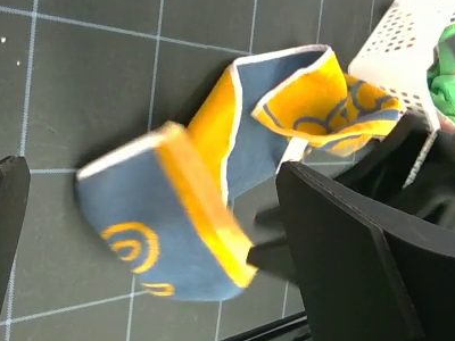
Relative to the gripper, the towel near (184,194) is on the right.
